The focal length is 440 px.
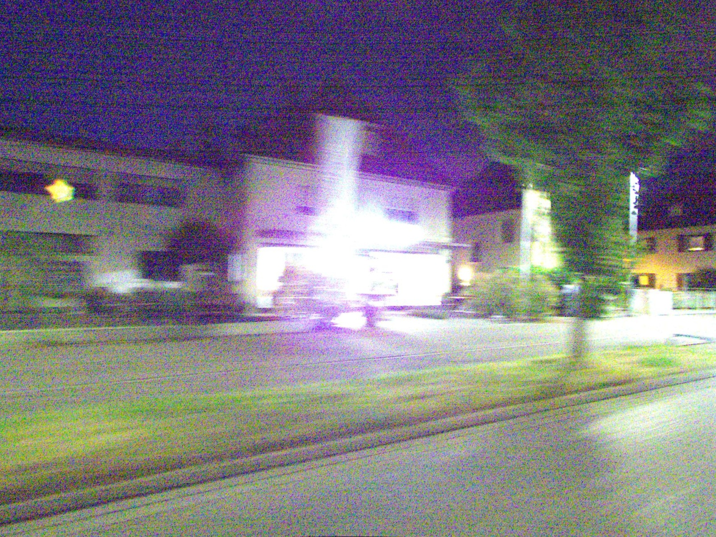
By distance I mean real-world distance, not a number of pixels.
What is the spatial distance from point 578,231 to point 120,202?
1685 cm

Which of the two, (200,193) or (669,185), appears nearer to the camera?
(200,193)

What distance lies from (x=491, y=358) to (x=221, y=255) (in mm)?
12355

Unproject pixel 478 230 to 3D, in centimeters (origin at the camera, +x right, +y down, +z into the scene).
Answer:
(782, -235, 2877)

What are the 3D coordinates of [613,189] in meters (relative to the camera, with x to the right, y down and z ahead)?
(4.01, -1.19, 6.99)

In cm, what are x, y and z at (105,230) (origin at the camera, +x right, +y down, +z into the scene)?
(-1001, -144, 1738)

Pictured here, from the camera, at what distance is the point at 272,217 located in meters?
17.1

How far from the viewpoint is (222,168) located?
62.2 feet

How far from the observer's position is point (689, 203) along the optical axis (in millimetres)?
35622

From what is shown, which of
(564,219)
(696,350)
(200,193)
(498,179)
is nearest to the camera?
(564,219)

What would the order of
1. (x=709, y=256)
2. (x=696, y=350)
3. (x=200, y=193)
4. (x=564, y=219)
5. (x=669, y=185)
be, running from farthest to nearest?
(x=669, y=185)
(x=709, y=256)
(x=200, y=193)
(x=696, y=350)
(x=564, y=219)

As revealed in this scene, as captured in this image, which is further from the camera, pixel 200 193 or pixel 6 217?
pixel 200 193

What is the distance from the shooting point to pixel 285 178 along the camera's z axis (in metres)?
17.4

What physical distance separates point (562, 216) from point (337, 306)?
6.20 m

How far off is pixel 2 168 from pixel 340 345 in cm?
1546

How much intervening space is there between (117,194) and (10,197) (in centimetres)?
348

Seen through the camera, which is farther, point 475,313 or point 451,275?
point 451,275

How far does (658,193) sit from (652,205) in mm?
1059

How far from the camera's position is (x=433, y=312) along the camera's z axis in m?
16.3

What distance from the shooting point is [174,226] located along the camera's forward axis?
18604 millimetres

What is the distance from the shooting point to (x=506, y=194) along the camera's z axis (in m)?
27.8

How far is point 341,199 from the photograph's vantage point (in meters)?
13.3

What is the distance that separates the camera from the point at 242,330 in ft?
34.8
